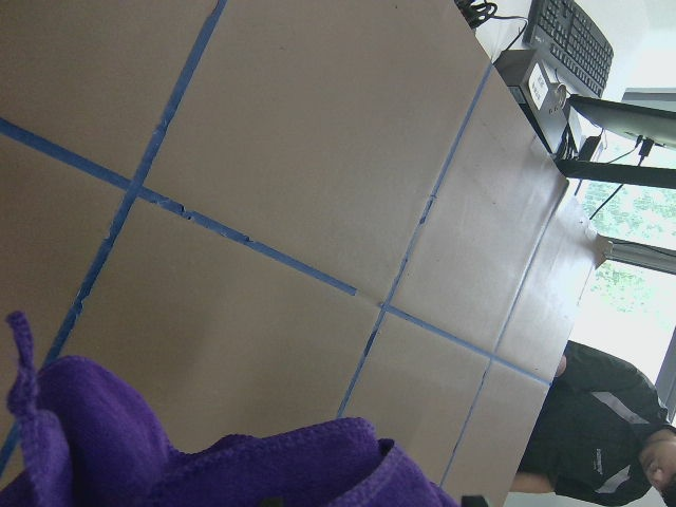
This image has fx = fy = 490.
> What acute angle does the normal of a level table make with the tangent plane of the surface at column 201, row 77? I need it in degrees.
Around 90 deg
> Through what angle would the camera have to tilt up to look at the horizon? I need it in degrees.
Around 43 deg
